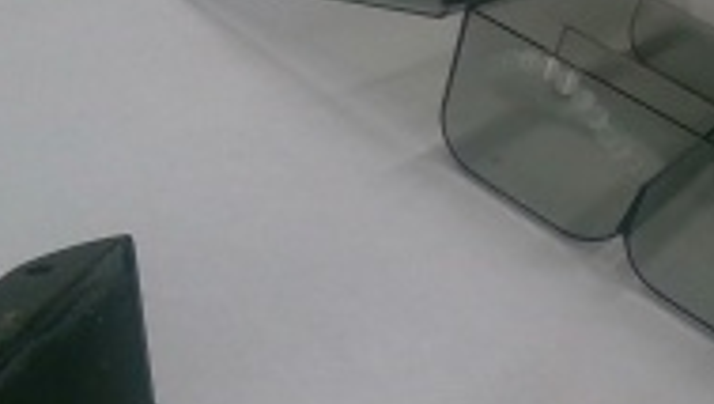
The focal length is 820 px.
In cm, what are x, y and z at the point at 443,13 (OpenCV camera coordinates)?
(2.3, -4.9, 21.5)

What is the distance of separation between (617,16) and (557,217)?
0.11 meters

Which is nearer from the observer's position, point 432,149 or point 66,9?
point 432,149

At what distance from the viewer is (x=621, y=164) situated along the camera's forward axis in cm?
19.3

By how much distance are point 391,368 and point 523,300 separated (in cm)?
4.2

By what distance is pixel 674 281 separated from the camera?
196 millimetres

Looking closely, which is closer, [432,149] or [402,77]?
[432,149]

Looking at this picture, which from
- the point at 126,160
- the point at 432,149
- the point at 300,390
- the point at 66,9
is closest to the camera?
the point at 300,390

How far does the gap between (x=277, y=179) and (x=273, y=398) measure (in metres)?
0.07

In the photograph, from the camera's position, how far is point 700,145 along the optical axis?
17.5 centimetres

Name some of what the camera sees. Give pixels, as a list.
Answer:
- thin partitions (708, 111)

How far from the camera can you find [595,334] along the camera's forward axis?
186mm

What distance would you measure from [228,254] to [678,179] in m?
0.10

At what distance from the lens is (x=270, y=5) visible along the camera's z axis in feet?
0.96

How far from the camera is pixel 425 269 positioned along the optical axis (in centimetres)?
19.3

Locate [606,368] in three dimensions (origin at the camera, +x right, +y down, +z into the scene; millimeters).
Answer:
(56, 37, 177)

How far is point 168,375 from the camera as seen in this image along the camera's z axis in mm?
157

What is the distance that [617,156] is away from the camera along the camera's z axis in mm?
193
